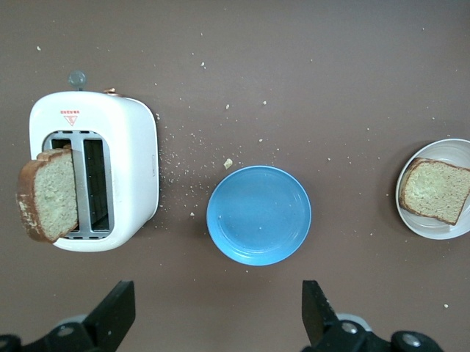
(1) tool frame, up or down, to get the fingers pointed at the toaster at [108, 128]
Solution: up
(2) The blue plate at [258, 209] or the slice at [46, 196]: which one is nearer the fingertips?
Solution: slice
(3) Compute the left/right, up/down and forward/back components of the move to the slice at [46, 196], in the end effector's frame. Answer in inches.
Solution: left by 8.3, then up by 1.1, then forward by 6.5
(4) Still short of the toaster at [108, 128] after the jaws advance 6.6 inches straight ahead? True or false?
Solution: True.
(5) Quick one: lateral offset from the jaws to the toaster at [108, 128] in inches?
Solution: left by 6.2
